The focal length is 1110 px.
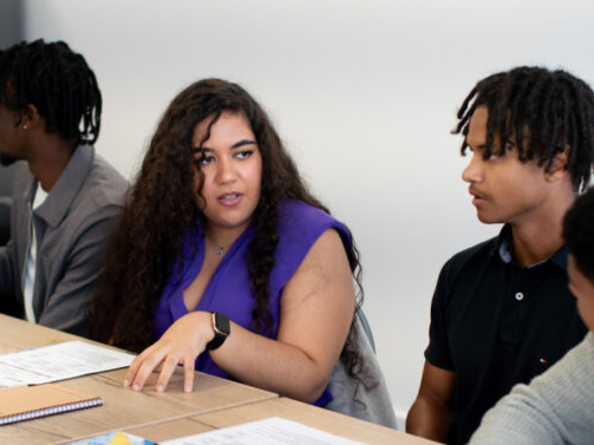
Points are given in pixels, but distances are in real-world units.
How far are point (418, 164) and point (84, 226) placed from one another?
1353 mm

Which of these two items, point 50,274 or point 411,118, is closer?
point 50,274

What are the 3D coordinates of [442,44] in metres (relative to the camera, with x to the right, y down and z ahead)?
(0.46, -0.57, 3.61)

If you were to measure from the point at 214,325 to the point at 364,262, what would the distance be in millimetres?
1978

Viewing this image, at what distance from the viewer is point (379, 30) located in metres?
3.78

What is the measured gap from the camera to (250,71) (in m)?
4.16

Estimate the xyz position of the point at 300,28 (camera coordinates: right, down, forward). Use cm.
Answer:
(1, -70, 402)

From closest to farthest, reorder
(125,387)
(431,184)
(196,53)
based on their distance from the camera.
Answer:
(125,387), (431,184), (196,53)

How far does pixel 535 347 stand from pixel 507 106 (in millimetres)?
426

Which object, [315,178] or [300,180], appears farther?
[315,178]

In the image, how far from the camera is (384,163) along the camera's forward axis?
3802 millimetres

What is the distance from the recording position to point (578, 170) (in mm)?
2017

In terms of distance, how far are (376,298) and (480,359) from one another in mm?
1878

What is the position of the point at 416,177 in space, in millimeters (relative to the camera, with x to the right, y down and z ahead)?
(395, -148, 3714)

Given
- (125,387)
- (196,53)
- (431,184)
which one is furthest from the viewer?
(196,53)

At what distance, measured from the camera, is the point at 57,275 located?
2.76 meters

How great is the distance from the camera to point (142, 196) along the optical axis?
2369 mm

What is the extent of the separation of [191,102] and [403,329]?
1.77m

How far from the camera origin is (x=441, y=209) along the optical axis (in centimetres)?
365

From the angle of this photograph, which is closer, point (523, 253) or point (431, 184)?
point (523, 253)

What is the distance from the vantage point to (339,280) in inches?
86.6

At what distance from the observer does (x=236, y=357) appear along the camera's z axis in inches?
79.9

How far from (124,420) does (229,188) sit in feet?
2.12
